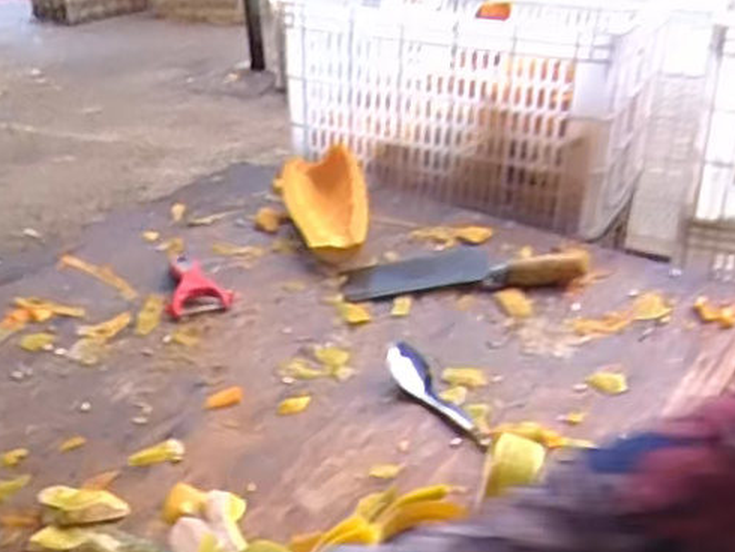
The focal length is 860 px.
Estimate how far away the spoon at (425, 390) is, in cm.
80.1
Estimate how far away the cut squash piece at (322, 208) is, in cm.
110.6
